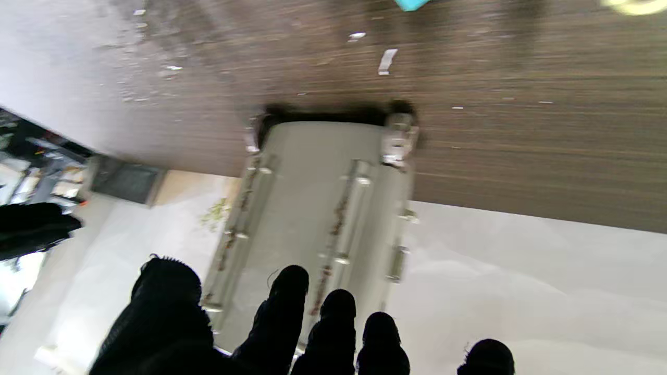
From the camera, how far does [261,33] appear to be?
0.797 ft

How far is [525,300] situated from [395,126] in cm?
31.8

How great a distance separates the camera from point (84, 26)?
0.31 m

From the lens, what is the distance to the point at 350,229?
0.829ft

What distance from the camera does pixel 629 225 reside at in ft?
1.15

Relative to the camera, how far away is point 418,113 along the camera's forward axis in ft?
0.91

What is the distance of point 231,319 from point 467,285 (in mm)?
333

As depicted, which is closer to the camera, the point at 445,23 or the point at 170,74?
the point at 445,23

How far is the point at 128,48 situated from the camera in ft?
1.06

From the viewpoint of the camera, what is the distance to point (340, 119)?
32.8 cm

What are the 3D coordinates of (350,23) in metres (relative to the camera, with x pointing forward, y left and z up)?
(0.207, -0.020, 0.131)

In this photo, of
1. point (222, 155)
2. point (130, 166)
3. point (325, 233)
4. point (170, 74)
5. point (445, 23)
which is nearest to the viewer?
point (445, 23)

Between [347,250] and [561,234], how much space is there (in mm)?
343

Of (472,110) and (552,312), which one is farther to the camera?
(552,312)

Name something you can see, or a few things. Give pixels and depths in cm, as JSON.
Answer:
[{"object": "suitcase", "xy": [318, 208], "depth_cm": 26.9}]

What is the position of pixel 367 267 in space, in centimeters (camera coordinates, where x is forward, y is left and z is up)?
(24.8, -3.9, -5.7)

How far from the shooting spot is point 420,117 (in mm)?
281

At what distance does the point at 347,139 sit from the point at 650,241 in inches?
16.20
